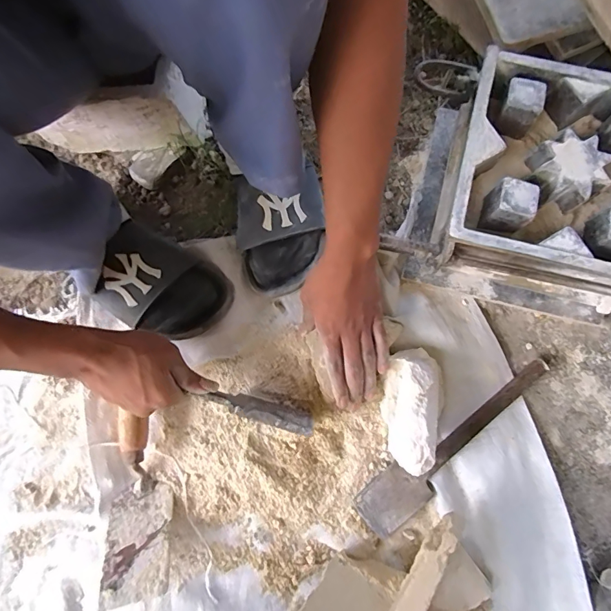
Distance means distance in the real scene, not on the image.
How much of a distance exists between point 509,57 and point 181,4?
0.391 metres

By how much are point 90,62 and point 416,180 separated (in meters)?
0.395

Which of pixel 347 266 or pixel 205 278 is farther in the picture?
pixel 205 278

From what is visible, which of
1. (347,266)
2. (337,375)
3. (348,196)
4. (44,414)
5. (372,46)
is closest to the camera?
(372,46)

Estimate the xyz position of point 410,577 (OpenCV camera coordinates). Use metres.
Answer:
(0.100, 0.246, 0.399)

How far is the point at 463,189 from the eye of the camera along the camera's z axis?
15.99 inches

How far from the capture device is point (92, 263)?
0.404 m

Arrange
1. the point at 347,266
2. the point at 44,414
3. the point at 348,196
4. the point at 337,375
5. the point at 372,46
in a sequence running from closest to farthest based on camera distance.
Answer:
the point at 372,46 < the point at 348,196 < the point at 347,266 < the point at 337,375 < the point at 44,414

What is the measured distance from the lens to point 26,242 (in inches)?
12.13

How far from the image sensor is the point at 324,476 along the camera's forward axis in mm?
511

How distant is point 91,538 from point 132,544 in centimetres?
6.7

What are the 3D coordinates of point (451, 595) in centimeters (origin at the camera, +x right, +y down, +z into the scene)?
(16.2, 31.1, 47.0)

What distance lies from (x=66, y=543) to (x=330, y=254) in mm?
450

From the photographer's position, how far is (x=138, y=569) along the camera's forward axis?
47.3 centimetres

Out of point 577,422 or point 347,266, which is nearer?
point 347,266

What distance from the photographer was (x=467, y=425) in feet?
1.628

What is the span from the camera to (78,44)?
1.236 feet

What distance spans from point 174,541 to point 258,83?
490mm

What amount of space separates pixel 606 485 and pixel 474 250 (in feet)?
1.040

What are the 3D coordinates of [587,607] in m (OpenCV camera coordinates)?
(0.292, 0.307, 0.435)

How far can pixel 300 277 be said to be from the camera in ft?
1.718

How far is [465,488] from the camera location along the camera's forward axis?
498mm

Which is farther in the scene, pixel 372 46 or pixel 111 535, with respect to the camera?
pixel 111 535
